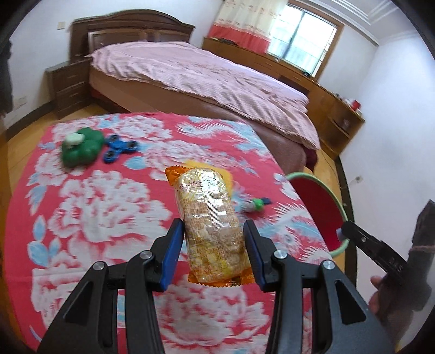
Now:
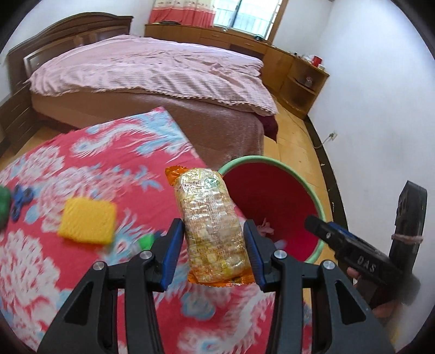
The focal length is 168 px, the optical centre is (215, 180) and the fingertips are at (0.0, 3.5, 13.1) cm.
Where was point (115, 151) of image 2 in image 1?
[220, 141]
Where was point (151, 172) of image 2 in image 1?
[249, 163]
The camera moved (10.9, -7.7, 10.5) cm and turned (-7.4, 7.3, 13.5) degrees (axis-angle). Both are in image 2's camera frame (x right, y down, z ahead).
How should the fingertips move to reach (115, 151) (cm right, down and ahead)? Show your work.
Match in image 1: (220, 141)
Lens distortion: too large to triangulate
Depth ≈ 24.6 cm
Right of the camera ≈ -17.0 cm
Down from the camera ≈ -4.9 cm
Offset = (right, down, depth) − fingertips = (-17.0, -4.9, 24.6) − (0.0, 3.5, 13.1) = (-17.0, -8.4, 11.5) cm
Is that point where the fingertips would close? no
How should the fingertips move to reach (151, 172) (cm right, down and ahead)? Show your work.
Match in image 1: (249, 163)
Lens distortion: too large to triangulate
Depth ≈ 23.8 cm
Right of the camera ≈ -9.6 cm
Down from the camera ≈ -1.2 cm
Offset = (right, down, depth) − fingertips = (-9.6, -1.2, 23.8) − (0.0, 3.5, 13.1) = (-9.6, -4.7, 10.7) cm
Is that point where the fingertips would close? no
